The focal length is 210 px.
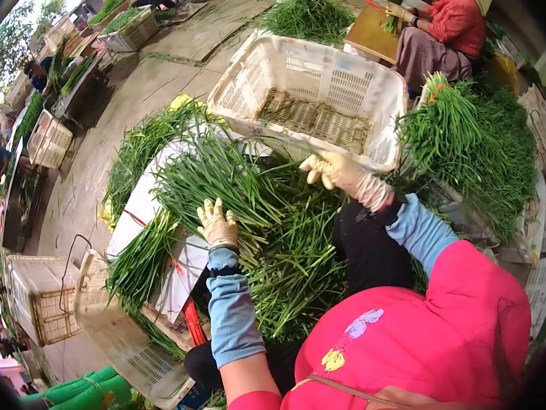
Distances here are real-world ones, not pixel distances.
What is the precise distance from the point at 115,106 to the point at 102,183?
0.639 metres

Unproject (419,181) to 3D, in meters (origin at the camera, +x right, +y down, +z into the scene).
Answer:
(0.568, -0.082, 0.664)

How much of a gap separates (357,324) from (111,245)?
856 mm

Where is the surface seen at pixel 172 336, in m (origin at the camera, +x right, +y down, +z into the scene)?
(-0.317, 0.433, 0.523)

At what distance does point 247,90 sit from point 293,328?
0.947m

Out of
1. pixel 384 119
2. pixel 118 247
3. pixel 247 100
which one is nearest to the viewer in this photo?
pixel 118 247

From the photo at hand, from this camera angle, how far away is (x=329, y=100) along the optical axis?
3.169ft

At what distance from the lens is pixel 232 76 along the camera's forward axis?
698mm

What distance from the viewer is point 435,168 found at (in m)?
0.511

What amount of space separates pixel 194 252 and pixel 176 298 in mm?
178

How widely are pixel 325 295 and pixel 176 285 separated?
0.464 metres

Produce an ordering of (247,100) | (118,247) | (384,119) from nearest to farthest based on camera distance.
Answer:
(118,247)
(384,119)
(247,100)

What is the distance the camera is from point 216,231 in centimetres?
48.4

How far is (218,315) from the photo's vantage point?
1.145 feet

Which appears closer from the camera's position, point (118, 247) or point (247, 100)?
point (118, 247)

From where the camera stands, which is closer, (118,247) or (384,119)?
(118,247)

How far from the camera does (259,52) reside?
0.757 metres

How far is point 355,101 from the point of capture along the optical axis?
35.11 inches

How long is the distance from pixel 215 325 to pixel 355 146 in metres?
0.967

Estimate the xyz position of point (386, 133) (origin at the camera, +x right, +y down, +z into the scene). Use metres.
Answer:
(0.447, -0.270, 0.697)

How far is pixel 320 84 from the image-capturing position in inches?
34.98

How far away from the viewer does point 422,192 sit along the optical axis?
715 mm
